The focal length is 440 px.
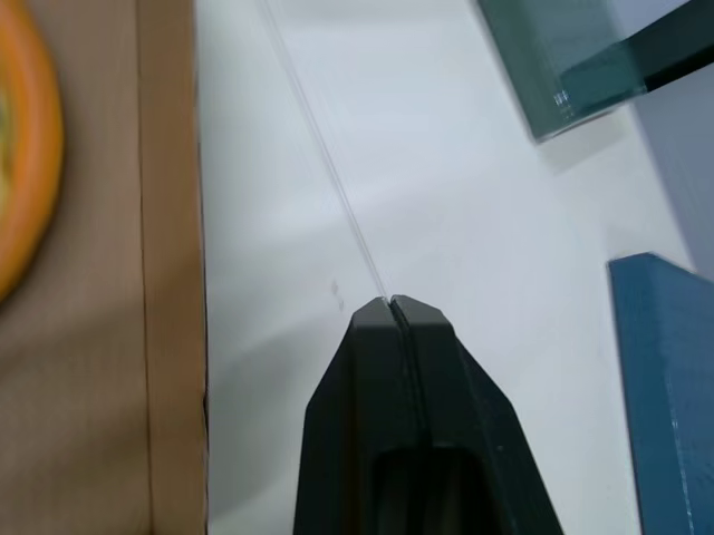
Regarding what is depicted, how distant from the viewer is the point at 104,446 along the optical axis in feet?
0.399

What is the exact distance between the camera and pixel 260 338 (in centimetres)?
15.1

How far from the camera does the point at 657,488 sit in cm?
26.5

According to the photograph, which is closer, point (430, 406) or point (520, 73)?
point (430, 406)

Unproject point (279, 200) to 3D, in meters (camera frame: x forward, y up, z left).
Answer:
(0.169, 0.027, 0.030)

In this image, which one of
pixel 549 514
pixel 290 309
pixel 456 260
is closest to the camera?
pixel 549 514

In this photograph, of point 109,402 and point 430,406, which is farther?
point 109,402

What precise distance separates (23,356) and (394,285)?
13.1cm

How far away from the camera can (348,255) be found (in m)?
0.182

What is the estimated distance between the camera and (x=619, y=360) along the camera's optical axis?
292 mm

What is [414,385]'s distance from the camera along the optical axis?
0.217 ft

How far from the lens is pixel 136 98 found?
0.139m

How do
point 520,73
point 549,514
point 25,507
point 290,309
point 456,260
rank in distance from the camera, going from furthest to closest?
point 520,73 → point 456,260 → point 290,309 → point 25,507 → point 549,514

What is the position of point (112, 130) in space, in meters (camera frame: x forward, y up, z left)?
(0.136, 0.043, 0.077)

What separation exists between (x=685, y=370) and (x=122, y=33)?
355mm

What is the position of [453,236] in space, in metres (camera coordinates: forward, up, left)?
(0.221, 0.016, -0.048)

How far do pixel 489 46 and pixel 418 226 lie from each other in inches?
6.21

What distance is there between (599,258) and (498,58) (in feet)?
0.507

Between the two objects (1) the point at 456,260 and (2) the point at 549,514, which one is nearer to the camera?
(2) the point at 549,514

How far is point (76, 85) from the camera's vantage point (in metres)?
0.132

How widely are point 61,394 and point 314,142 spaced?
12.7cm

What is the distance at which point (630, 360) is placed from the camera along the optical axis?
0.287 metres

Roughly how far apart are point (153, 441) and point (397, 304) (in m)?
0.089
